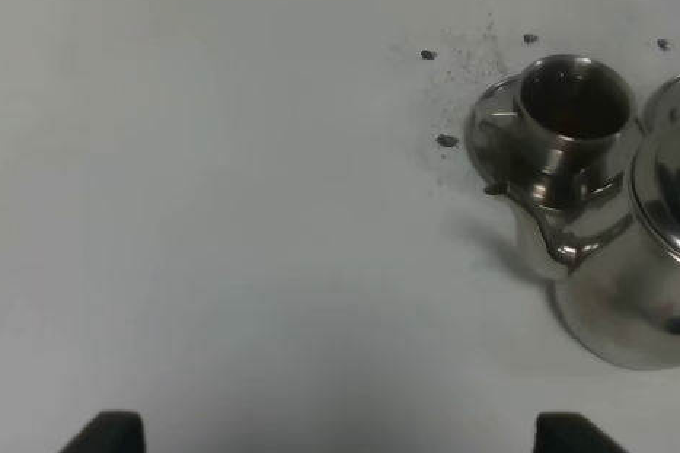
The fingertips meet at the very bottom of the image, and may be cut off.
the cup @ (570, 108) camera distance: 0.447 m
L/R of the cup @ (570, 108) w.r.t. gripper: right
